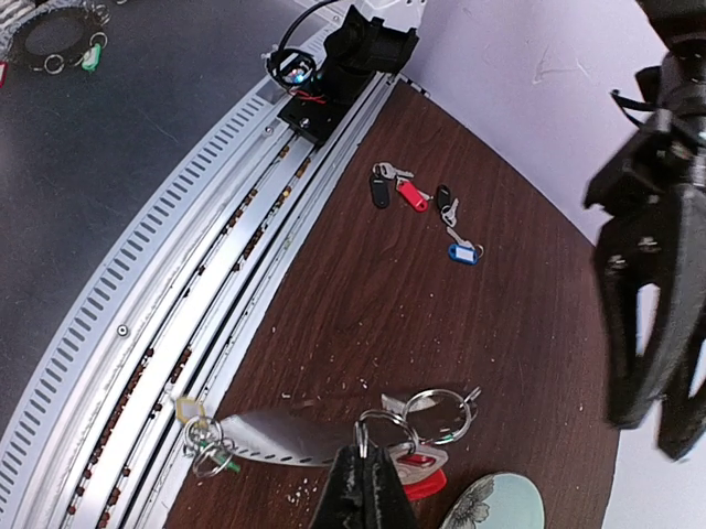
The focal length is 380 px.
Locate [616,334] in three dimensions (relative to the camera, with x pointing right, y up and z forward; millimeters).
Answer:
(96, -27, 114)

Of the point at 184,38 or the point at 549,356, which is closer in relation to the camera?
the point at 184,38

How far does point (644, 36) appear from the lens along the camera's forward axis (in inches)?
15.27

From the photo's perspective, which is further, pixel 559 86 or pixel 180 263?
pixel 559 86

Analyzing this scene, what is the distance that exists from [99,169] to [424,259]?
38.6cm

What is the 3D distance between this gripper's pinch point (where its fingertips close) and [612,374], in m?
0.09

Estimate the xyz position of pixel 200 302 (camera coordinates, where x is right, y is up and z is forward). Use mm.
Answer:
(-146, -38, 325)

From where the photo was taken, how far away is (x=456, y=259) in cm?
48.3

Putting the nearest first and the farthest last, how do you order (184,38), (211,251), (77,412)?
(77,412) < (211,251) < (184,38)

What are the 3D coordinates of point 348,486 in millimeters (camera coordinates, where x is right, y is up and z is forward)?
(-2, -49, 71)

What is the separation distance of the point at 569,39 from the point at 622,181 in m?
0.52

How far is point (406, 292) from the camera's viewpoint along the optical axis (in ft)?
1.42

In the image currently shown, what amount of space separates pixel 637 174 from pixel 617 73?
548 mm

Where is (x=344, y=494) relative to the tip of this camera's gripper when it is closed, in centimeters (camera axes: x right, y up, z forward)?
(-0.4, 0.6, -2.4)

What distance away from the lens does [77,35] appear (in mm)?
330

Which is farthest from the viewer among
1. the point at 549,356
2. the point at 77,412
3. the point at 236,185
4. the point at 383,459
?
the point at 549,356

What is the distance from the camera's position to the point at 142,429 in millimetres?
264

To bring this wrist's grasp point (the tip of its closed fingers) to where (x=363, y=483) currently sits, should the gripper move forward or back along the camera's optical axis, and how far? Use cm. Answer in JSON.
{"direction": "back", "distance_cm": 1.9}

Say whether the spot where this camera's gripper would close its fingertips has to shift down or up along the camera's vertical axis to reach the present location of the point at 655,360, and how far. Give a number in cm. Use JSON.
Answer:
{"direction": "up", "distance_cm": 2.4}

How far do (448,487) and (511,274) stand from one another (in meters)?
0.32

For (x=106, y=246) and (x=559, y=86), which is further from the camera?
(x=559, y=86)

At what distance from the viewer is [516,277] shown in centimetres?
53.6

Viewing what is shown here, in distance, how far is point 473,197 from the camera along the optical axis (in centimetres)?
54.6

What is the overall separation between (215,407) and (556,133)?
694 mm

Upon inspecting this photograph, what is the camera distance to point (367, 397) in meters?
0.37

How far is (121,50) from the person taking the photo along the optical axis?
358 millimetres

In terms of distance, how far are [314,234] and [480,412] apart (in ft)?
0.97
